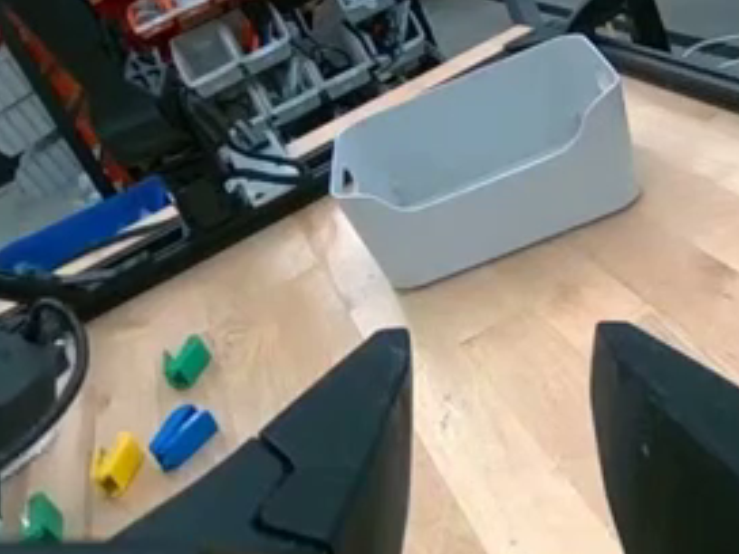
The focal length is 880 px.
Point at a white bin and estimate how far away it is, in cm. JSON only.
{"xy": [444, 207], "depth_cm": 54.7}
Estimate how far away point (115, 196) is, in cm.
259.1
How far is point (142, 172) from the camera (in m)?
0.741
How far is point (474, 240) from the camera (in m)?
0.560
